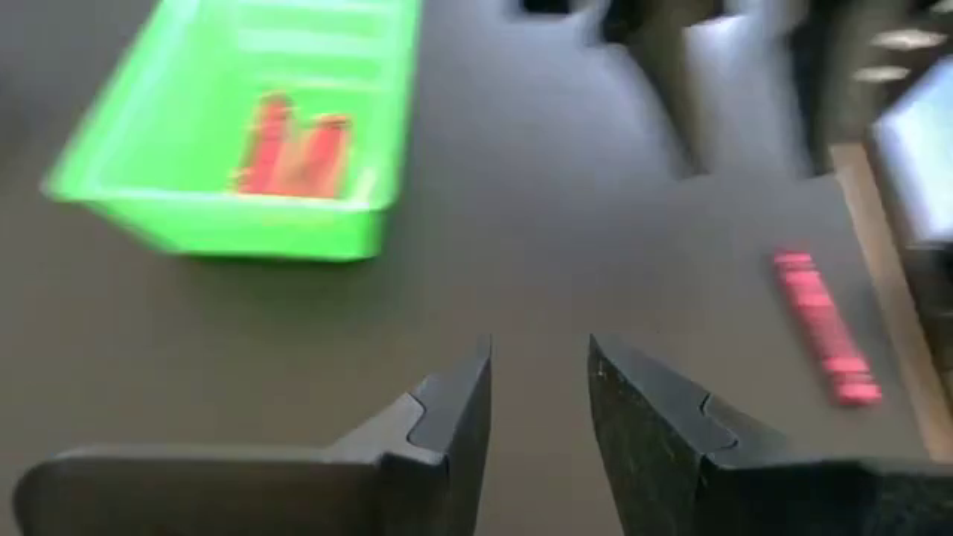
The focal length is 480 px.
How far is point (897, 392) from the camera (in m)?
0.233
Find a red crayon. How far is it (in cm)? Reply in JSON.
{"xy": [845, 365], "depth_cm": 23.3}
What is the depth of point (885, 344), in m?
0.247
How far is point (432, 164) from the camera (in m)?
0.273
